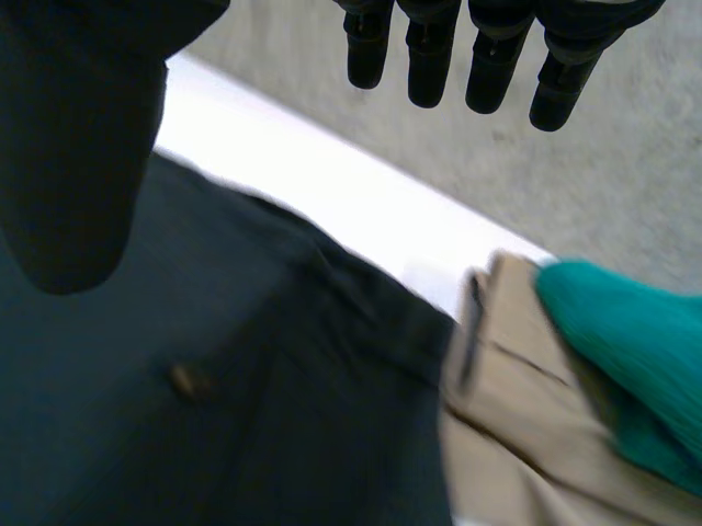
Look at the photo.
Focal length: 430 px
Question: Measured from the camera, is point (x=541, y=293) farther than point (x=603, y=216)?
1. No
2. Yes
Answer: 1.

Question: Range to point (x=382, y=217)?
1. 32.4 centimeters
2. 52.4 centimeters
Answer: 2.

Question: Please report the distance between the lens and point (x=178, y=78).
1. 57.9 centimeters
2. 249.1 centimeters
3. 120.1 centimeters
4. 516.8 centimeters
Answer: 1.

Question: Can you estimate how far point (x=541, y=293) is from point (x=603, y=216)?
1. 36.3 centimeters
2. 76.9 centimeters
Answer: 1.

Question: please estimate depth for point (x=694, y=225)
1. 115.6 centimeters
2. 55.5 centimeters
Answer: 2.

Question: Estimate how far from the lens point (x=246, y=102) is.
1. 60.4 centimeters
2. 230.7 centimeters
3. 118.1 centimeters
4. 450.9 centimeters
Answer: 1.

